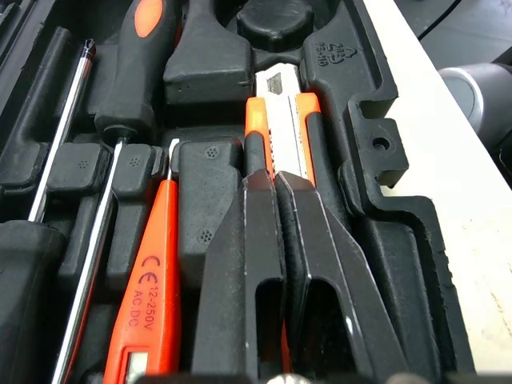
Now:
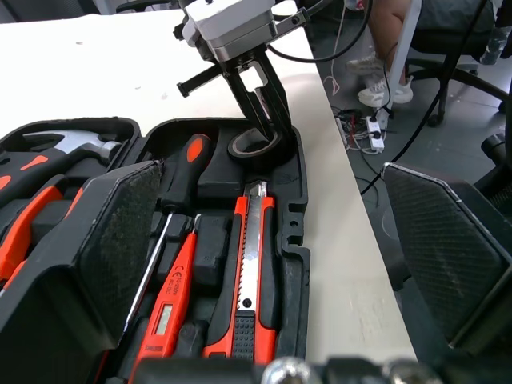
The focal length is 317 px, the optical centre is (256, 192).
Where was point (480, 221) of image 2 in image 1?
on the gripper
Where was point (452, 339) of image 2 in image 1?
on the gripper
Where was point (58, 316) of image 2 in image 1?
on the gripper
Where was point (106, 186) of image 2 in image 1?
moved
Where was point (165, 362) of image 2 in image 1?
on the gripper
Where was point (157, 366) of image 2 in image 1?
on the gripper
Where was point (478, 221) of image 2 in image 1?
on the gripper
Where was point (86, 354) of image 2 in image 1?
on the gripper
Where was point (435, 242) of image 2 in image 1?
on the gripper
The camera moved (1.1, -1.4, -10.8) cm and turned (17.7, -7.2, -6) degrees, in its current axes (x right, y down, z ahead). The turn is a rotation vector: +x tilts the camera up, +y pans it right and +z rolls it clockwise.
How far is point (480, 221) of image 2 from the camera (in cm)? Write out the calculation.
Match in image 1: it moves with the camera, so can't triangulate
Depth by eye ≈ 6.1 cm
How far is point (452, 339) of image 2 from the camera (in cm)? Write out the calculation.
Match in image 1: it moves with the camera, so can't triangulate
Depth by eye ≈ 6.8 cm
